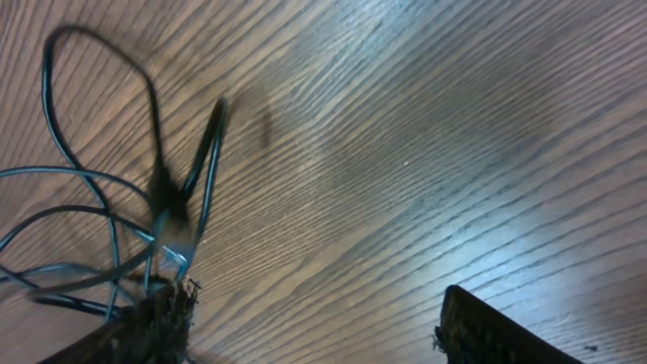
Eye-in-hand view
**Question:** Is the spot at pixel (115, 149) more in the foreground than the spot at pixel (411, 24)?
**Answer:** no

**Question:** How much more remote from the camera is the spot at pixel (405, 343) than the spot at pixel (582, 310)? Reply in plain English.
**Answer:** Close to 44 millimetres.

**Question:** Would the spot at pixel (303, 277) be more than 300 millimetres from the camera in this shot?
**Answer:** no

